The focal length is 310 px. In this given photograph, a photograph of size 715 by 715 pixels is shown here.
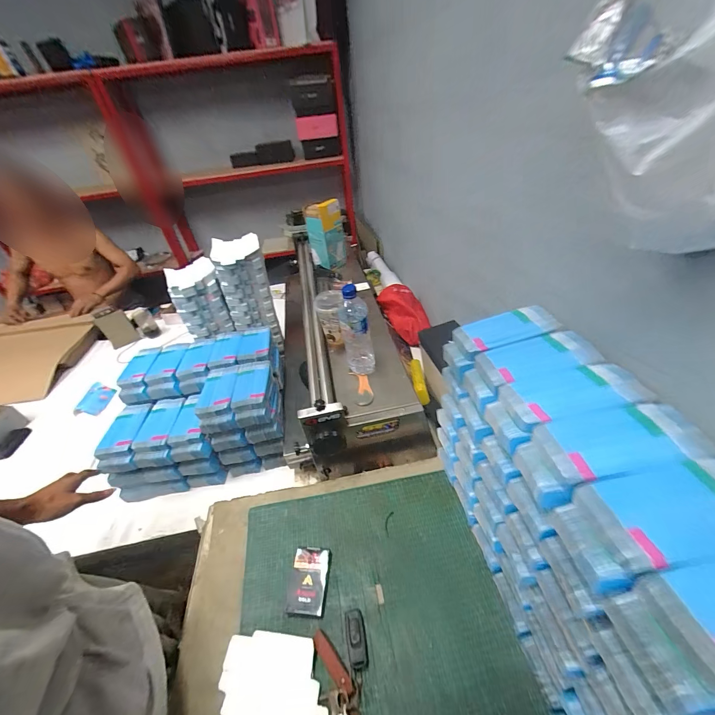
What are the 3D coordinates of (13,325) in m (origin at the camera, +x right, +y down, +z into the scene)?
(-1.528, -0.143, 1.372)

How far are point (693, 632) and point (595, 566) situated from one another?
62 mm

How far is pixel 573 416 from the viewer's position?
34.5 centimetres

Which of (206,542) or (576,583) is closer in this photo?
(576,583)

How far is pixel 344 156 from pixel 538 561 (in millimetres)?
2007

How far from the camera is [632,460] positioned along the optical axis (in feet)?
0.984

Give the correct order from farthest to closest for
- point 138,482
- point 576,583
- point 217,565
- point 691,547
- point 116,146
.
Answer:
1. point 116,146
2. point 138,482
3. point 217,565
4. point 576,583
5. point 691,547

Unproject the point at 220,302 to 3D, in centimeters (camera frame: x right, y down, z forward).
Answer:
(-39.6, -15.9, 88.9)

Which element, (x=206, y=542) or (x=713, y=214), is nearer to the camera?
(x=713, y=214)

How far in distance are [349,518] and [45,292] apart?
2319mm

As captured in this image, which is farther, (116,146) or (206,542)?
(116,146)

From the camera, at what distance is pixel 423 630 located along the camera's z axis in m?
0.492

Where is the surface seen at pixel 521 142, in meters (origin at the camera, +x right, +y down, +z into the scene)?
(0.502, -0.657, 0.943)

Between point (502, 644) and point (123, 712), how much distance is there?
19.64 inches

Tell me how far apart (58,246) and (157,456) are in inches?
64.23

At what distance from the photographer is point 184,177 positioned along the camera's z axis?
5.583 ft

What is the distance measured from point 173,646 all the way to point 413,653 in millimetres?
383

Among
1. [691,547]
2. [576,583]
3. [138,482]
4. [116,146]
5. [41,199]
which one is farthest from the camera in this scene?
[116,146]

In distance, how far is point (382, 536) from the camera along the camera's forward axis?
598 mm

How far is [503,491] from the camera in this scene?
1.420 feet

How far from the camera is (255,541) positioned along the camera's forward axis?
0.603 meters

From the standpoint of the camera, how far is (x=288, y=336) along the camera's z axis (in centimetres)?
144.1

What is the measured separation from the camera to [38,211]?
1.529 m
